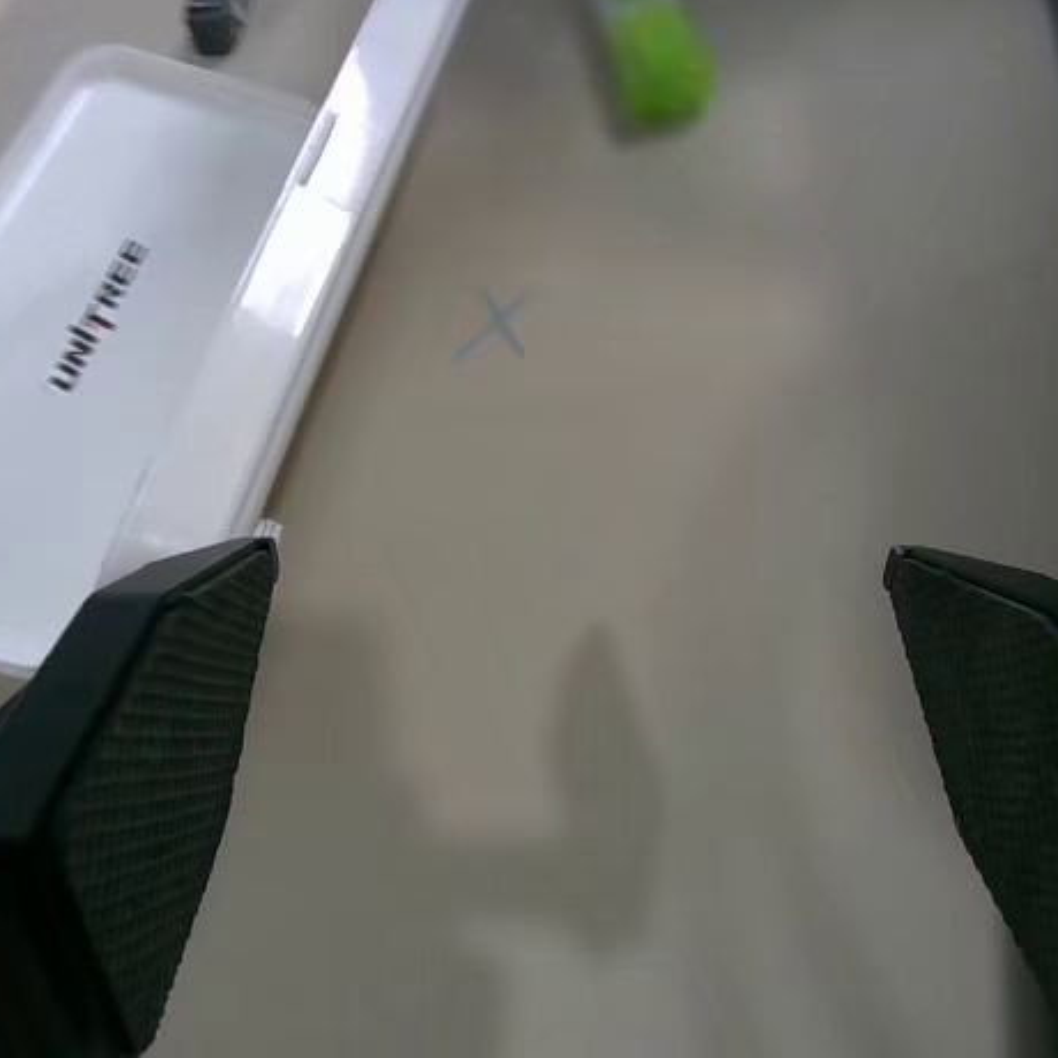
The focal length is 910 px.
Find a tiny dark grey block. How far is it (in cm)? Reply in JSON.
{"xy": [219, 5], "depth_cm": 26.9}
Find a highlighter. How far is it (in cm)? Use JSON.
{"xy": [645, 49], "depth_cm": 26.7}
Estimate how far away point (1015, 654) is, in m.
0.076
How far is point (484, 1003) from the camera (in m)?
0.168
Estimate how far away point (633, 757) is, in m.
0.185
